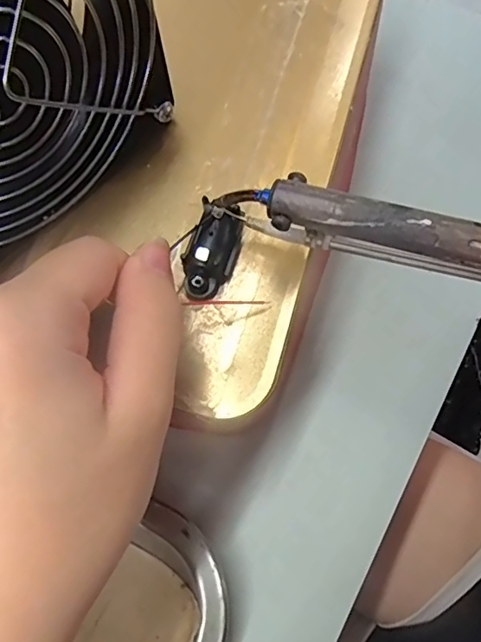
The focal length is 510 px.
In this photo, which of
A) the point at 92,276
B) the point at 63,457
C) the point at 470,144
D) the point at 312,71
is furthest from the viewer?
the point at 470,144

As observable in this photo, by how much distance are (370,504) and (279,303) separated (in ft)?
0.34

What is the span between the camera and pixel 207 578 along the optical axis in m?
0.20

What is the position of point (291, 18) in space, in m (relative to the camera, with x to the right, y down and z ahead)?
(0.023, -0.135, 0.227)

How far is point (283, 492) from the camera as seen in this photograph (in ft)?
0.74

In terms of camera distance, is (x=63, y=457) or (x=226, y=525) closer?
(x=63, y=457)

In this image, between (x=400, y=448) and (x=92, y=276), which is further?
(x=400, y=448)

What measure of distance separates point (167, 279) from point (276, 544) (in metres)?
0.13

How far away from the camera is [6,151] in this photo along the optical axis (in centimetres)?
15.9

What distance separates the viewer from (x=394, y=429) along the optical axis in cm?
23.5

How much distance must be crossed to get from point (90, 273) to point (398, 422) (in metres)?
0.16

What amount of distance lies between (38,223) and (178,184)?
56 mm

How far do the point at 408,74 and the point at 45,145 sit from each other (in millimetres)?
221

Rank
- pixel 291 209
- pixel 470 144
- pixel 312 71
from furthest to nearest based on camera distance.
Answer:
pixel 470 144 → pixel 312 71 → pixel 291 209

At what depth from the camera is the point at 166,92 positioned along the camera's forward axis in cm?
20.2

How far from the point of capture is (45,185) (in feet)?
0.60

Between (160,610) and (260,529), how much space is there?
0.05m

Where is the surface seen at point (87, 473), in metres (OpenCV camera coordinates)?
(-0.036, 0.036, 0.120)

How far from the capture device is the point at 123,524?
0.13 m

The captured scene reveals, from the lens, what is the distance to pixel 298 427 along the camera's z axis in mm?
232

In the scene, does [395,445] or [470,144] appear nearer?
[395,445]

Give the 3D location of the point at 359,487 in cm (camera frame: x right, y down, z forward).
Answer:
(5.3, 7.4, 22.6)

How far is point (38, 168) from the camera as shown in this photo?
17.5 cm
